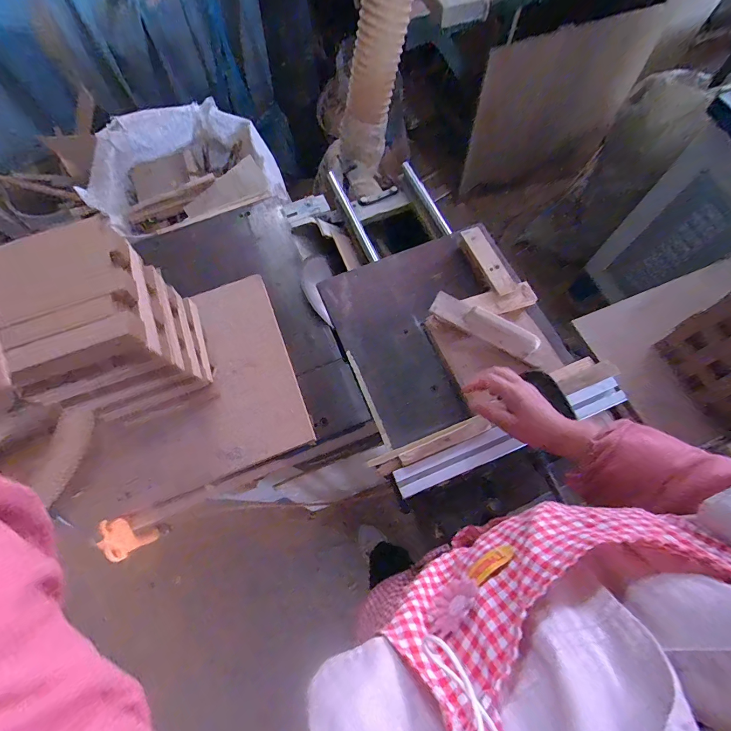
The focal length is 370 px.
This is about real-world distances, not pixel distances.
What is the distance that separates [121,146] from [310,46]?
101.8 centimetres

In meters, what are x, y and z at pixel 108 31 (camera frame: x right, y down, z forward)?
(-0.860, -1.115, 1.221)

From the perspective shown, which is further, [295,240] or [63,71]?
[63,71]

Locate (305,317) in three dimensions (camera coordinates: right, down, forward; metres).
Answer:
(-0.109, -0.086, 0.661)

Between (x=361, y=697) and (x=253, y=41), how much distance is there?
5.700 feet

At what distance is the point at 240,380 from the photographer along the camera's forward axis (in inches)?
24.01

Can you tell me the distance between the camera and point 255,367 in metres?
0.620

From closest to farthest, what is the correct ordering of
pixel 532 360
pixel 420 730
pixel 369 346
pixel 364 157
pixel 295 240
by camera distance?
pixel 420 730 → pixel 532 360 → pixel 369 346 → pixel 295 240 → pixel 364 157

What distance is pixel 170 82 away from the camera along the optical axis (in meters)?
1.359

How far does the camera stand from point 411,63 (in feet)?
4.703

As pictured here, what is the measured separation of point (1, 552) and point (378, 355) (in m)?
0.519

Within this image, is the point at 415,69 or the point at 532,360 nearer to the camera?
the point at 532,360

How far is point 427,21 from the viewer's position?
1302 millimetres

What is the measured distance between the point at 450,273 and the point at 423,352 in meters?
0.165

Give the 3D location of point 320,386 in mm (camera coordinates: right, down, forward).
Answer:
(-77, 36, 624)

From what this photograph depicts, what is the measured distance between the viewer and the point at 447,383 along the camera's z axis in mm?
606

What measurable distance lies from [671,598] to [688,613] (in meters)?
0.011

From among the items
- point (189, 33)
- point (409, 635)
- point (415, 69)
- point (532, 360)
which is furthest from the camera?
point (415, 69)

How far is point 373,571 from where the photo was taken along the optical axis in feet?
3.736

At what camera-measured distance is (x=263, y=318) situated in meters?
0.653

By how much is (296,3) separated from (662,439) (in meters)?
1.768

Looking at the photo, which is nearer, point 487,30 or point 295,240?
point 295,240

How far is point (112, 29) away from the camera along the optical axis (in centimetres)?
122.0
